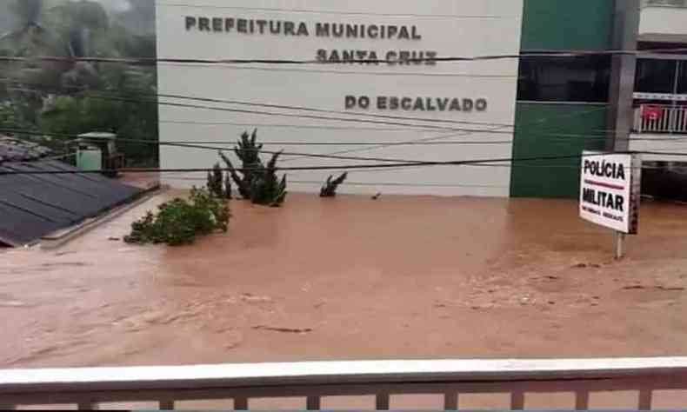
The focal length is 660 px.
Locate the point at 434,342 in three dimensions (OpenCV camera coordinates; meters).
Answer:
(1.14, 1.70, 8.27)

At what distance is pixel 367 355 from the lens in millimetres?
7609

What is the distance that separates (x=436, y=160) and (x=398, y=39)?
4.33 metres

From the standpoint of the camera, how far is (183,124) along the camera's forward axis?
2261cm

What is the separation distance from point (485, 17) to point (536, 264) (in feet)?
40.2

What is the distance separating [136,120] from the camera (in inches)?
1191

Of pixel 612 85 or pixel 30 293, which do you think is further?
pixel 612 85

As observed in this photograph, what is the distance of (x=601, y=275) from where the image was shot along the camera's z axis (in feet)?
39.9

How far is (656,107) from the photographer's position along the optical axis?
2162 centimetres

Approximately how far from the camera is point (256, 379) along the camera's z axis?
4.48 feet

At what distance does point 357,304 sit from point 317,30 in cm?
1464

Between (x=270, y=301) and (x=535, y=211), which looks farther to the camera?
(x=535, y=211)

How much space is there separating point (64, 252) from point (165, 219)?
7.17ft

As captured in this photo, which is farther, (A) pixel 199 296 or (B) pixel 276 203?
(B) pixel 276 203

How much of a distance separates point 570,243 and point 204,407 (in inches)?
589

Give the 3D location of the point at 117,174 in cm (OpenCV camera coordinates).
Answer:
(-869, -122, 2547)

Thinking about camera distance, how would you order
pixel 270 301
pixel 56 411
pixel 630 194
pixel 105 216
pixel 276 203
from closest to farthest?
pixel 56 411 < pixel 270 301 < pixel 630 194 < pixel 105 216 < pixel 276 203

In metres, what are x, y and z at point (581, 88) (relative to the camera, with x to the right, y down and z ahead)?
(8.39, -4.16, 23.33)

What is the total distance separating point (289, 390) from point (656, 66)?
24301 mm

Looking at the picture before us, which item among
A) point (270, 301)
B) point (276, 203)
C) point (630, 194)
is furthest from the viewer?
point (276, 203)

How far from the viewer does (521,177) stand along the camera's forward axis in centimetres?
2333

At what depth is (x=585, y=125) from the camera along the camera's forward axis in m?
23.2

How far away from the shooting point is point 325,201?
70.2ft
